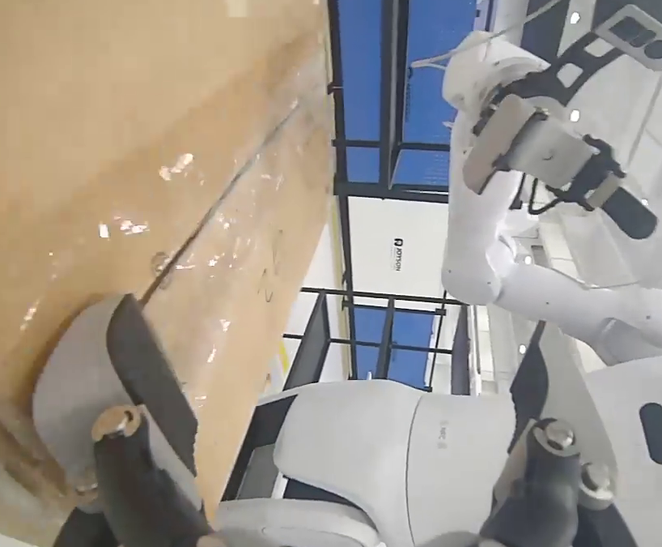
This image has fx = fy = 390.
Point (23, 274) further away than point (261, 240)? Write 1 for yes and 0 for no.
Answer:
0
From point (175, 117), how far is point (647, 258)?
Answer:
540.2 cm
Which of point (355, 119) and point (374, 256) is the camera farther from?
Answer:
point (374, 256)
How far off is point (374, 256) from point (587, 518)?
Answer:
365.7 cm
